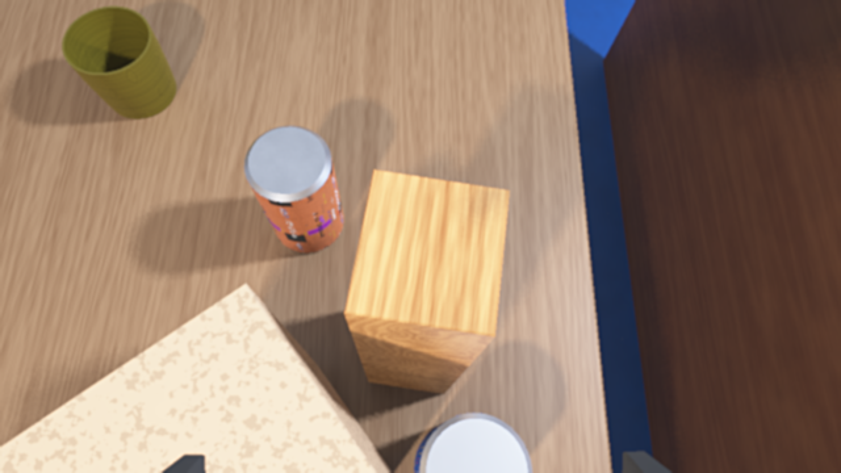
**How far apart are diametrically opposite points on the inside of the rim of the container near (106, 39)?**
7.4 cm

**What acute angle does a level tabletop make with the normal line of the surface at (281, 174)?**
90 deg

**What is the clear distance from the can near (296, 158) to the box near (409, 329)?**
7.4 cm

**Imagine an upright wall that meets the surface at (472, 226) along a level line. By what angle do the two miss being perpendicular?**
0 deg

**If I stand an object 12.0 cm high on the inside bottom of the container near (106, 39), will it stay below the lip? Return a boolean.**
False

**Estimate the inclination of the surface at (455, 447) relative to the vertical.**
90 deg

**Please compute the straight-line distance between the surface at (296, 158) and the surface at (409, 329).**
21.5 cm

